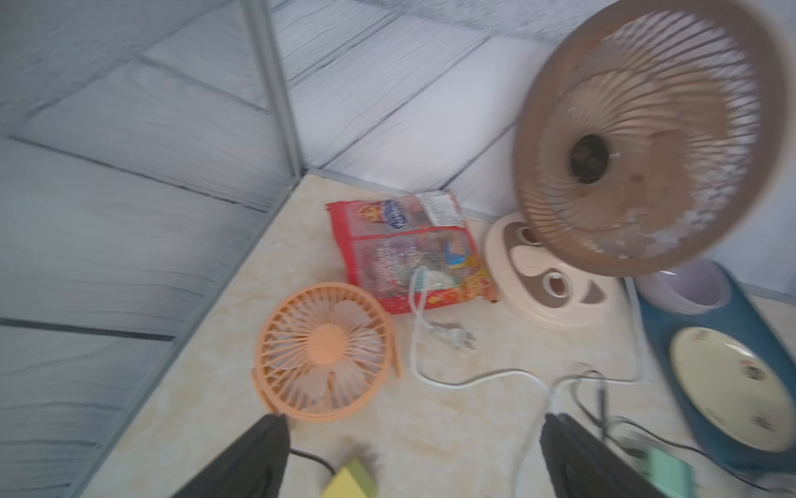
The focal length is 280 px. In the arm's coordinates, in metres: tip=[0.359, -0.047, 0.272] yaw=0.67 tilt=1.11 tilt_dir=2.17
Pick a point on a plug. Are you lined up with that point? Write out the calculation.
Plug: pixel (456, 338)
Spot straight below the gripper: (367, 453)
Error right in the picture ≈ 0.110 m
Error up in the picture ≈ 0.120 m
Picture right, in the arm's axes = (cos(yaw), sin(yaw)) = (cos(0.67), sin(0.67)) = (0.784, 0.621)
Picture up, in the arm's axes = (-sin(yaw), cos(yaw)) = (-0.621, 0.784)
Move = error right · picture right + error up · picture up = 0.110 · (0.784, 0.621) + 0.120 · (-0.621, 0.784) = (0.012, 0.162) m
Goal = tip + move = (0.359, -0.047) + (0.012, 0.162) = (0.371, 0.115) m
Distance to move = √(0.012² + 0.162²) = 0.162 m
Lined up (within 0.02 m)? 0.162 ≥ 0.02, so no
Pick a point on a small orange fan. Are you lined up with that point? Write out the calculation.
Small orange fan: pixel (322, 350)
Spot straight below the gripper: (367, 453)
Error right in the picture ≈ -0.051 m
Error up in the picture ≈ 0.074 m
Picture right, in the arm's axes = (cos(yaw), sin(yaw)) = (cos(0.67), sin(0.67)) = (0.784, 0.621)
Picture up, in the arm's axes = (-sin(yaw), cos(yaw)) = (-0.621, 0.784)
Move = error right · picture right + error up · picture up = -0.051 · (0.784, 0.621) + 0.074 · (-0.621, 0.784) = (-0.086, 0.026) m
Goal = tip + move = (0.359, -0.047) + (-0.086, 0.026) = (0.273, -0.021) m
Distance to move = √((-0.086)² + 0.026²) = 0.090 m
Lined up (within 0.02 m)? 0.090 ≥ 0.02, so no
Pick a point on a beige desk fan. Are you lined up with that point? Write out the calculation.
Beige desk fan: pixel (646, 142)
Spot straight below the gripper: (367, 453)
Error right in the picture ≈ 0.253 m
Error up in the picture ≈ 0.232 m
Picture right, in the arm's axes = (cos(yaw), sin(yaw)) = (cos(0.67), sin(0.67)) = (0.784, 0.621)
Picture up, in the arm's axes = (-sin(yaw), cos(yaw)) = (-0.621, 0.784)
Move = error right · picture right + error up · picture up = 0.253 · (0.784, 0.621) + 0.232 · (-0.621, 0.784) = (0.054, 0.339) m
Goal = tip + move = (0.359, -0.047) + (0.054, 0.339) = (0.413, 0.292) m
Distance to move = √(0.054² + 0.339²) = 0.343 m
Lined up (within 0.02 m)? 0.343 ≥ 0.02, so no
